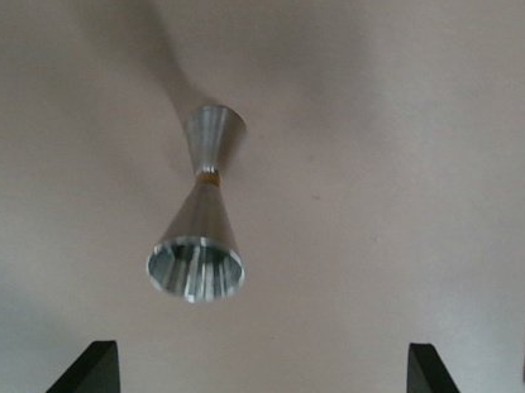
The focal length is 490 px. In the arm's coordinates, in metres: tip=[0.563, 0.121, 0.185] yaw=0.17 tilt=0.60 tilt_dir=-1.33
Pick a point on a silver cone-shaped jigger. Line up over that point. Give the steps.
Silver cone-shaped jigger: at (195, 266)
Spot straight below the gripper: (260, 96)
Gap right in the image ≈ -0.036 m
Gap up in the image ≈ -0.037 m
Image right, in the arm's axes = (cos(yaw), sin(yaw)) = (cos(0.17), sin(0.17)) = (0.986, 0.169)
Image up, in the arm's axes = (-sin(yaw), cos(yaw)) = (-0.169, 0.986)
Move = gap right × image right + gap up × image up = -0.036 × (0.986, 0.169) + (-0.037) × (-0.169, 0.986) = (-0.029, -0.043) m
New position = tip + move = (0.563, 0.121) + (-0.029, -0.043) = (0.534, 0.078) m
Length of the move = √((-0.029)² + (-0.043)²) = 0.052 m
Lined up to begin with (within 0.02 m)? 0.052 ≥ 0.02, so no
